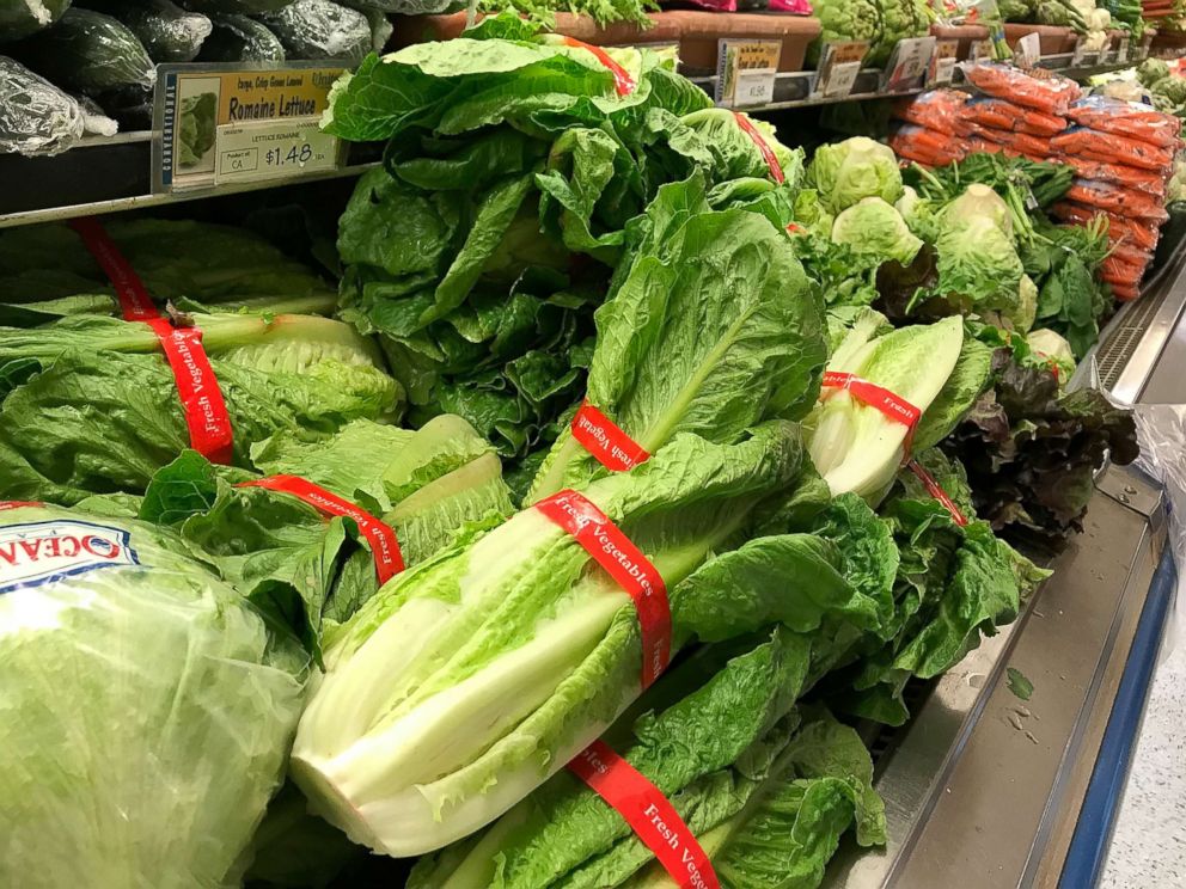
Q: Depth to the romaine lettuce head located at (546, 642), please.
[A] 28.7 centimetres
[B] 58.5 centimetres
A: B
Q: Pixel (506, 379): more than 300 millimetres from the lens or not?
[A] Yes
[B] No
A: A
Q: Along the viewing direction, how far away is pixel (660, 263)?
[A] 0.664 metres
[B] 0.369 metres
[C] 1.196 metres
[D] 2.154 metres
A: A
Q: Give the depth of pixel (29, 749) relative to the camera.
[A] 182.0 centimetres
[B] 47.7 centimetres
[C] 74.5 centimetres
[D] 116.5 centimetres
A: B
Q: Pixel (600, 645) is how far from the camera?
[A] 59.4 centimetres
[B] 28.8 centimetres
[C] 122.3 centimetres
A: A
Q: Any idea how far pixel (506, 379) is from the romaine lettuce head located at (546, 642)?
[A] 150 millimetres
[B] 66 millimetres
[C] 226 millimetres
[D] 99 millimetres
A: C
